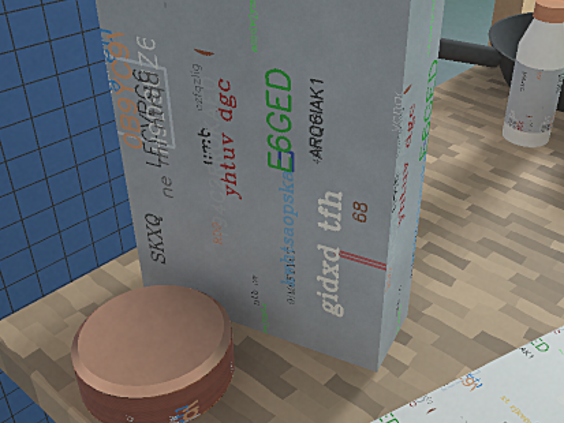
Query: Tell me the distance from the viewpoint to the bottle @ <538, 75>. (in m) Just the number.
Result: 0.577
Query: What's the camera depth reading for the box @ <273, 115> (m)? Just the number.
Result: 0.333
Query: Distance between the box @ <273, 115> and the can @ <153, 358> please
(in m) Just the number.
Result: 0.142
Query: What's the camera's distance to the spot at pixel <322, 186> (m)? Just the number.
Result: 0.342
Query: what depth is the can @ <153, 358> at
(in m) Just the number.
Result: 0.364
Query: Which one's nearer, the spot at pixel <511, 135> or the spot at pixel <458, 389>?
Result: spot at pixel <458, 389>
